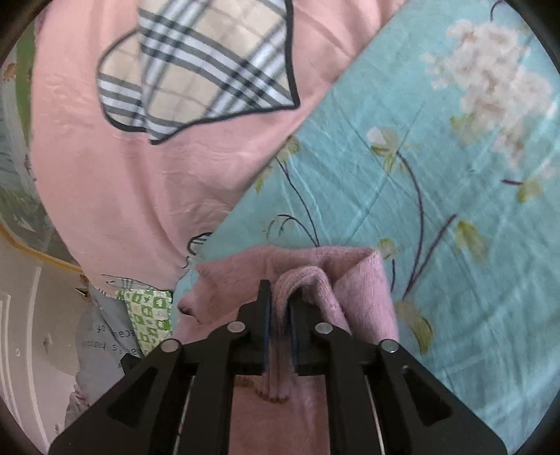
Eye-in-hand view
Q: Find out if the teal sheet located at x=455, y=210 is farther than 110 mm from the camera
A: No
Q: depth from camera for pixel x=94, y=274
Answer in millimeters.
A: 393 mm
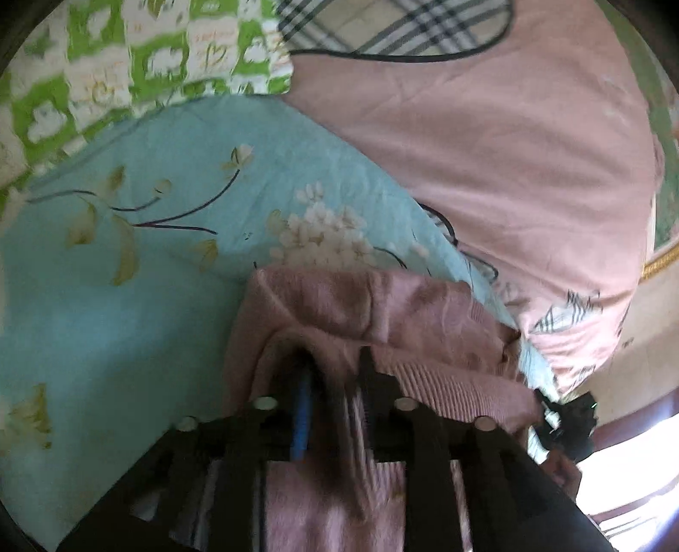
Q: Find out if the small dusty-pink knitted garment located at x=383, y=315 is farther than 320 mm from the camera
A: No
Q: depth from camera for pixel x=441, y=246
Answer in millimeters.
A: 234 mm
